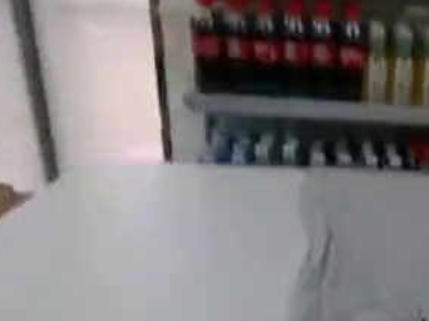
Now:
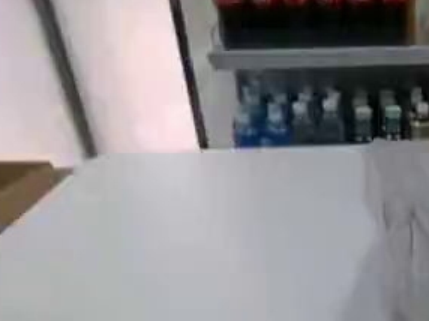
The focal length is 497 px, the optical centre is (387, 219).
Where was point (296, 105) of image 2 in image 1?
[258, 147]
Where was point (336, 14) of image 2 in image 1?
[302, 72]
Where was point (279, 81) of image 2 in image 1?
[245, 125]
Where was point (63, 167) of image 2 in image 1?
[24, 190]
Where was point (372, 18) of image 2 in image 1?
[333, 79]
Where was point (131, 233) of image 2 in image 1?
[122, 211]
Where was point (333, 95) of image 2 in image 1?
[293, 141]
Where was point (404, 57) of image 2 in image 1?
[358, 113]
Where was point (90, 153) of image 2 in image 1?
[54, 176]
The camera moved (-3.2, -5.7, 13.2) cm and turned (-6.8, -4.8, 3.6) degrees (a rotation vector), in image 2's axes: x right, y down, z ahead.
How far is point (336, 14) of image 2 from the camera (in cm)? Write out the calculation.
Same point in image 1: (302, 72)
Lens distortion: small
With the camera's turn undone = (302, 72) rotated by (6.8, 4.8, -3.6) degrees = (330, 12)
Shift in x = 330 - 336 = -6 px, too small to triangulate
Depth: about 110.9 cm
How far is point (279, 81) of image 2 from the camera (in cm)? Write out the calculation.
Same point in image 1: (245, 125)
Lens distortion: small
With the camera's turn undone = (245, 125) rotated by (6.8, 4.8, -3.6) degrees = (278, 73)
Shift in y = 73 - 81 = -8 px, too small to triangulate
Depth: about 132.0 cm
